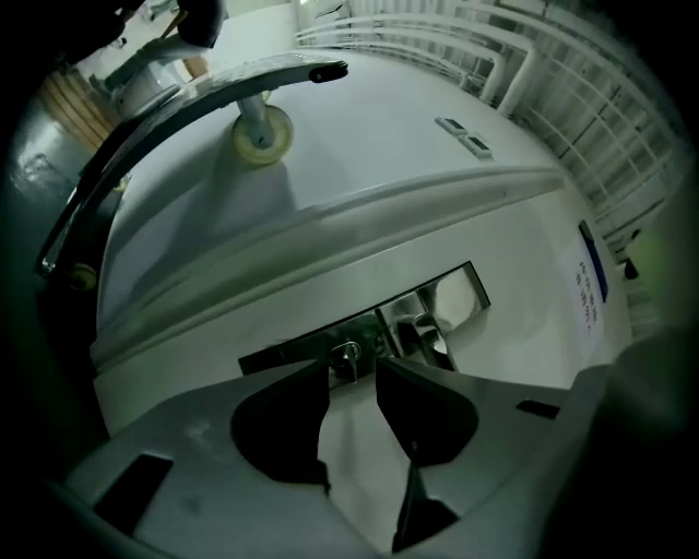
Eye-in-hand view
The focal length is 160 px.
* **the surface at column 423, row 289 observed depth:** 18.2 cm
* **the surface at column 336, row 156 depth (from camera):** 29.5 cm
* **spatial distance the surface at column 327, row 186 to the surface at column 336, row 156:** 9.4 cm
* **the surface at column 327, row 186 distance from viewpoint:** 26.7 cm
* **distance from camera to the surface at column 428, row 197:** 24.3 cm
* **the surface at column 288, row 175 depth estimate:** 28.2 cm
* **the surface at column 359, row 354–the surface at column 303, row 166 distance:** 34.7 cm
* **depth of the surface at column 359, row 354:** 16.3 cm
